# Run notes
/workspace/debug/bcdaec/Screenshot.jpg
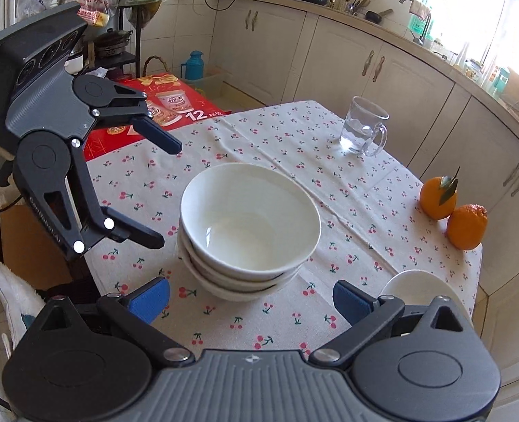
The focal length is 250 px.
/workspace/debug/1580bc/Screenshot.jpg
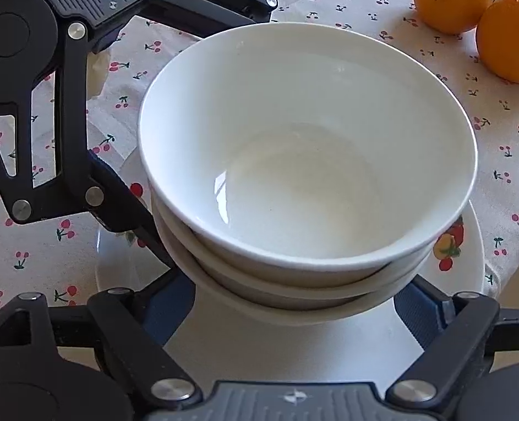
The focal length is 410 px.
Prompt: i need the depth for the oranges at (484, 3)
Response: About 11.8 in.

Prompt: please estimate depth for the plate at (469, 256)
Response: Roughly 7.2 in.

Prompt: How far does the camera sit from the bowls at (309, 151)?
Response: About 6.0 in.

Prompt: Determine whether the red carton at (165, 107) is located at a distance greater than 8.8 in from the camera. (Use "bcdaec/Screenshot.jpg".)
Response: yes

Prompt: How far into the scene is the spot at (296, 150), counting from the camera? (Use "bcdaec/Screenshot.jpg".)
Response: 17.1 in, roughly.

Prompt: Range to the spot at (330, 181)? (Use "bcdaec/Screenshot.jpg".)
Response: Roughly 15.6 in.

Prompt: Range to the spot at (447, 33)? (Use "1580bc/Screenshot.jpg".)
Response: Around 13.3 in.

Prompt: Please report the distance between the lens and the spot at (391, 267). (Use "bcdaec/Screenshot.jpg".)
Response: Depth: 12.1 in.

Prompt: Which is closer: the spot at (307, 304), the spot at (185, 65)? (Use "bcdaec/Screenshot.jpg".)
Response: The closer one is the spot at (307, 304).

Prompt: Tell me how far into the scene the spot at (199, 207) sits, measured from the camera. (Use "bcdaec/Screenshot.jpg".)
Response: 8.1 in or so.

